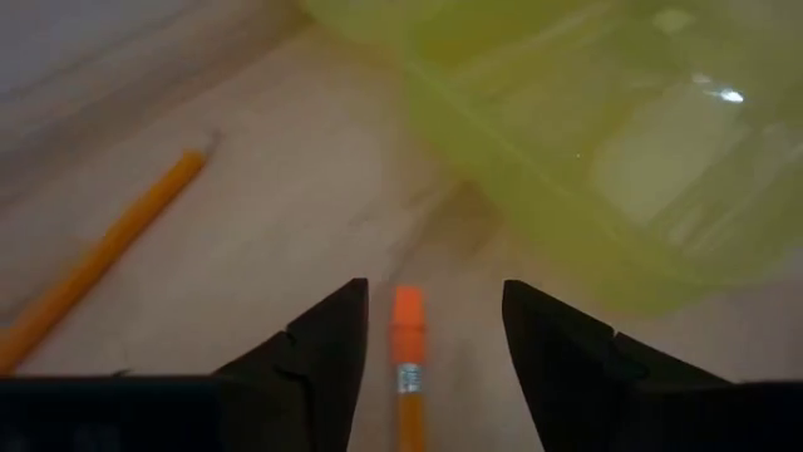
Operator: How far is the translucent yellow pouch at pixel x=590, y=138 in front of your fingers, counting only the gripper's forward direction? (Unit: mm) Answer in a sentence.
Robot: Along the tool axis, the translucent yellow pouch at pixel x=590, y=138 sits beyond the tool tip by 86 mm.
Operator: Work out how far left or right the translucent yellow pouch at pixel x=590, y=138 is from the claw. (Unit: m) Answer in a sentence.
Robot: I need to move sideways to line up with the translucent yellow pouch at pixel x=590, y=138, and the move is 0.072 m right.
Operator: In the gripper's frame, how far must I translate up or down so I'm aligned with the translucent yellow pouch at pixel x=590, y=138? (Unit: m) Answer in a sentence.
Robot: The up/down offset of the translucent yellow pouch at pixel x=590, y=138 from the tool axis, in the end effector's frame, is 0.032 m up.
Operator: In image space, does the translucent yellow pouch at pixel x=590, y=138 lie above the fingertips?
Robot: Yes.
